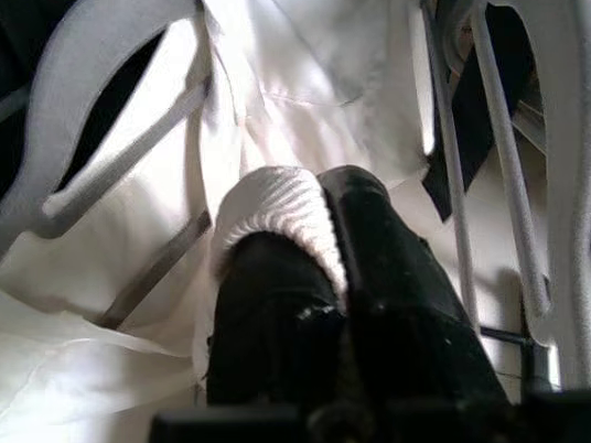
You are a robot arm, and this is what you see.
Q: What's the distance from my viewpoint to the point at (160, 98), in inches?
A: 6.9
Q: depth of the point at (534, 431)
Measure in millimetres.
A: 62
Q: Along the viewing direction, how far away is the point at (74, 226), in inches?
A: 6.7
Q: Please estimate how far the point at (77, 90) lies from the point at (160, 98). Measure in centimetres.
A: 3.3
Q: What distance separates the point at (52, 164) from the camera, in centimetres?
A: 15.4
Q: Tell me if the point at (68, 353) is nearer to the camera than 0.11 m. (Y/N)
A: N
